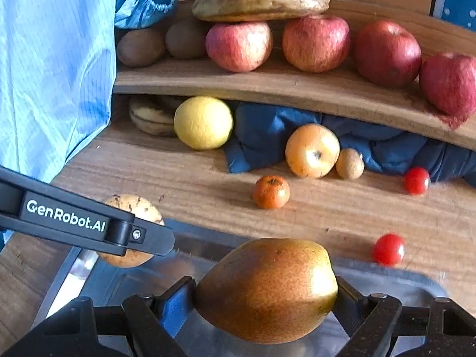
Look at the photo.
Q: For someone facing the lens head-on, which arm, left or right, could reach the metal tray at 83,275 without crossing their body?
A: right
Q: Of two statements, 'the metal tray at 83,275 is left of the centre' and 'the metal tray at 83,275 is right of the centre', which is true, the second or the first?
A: the first
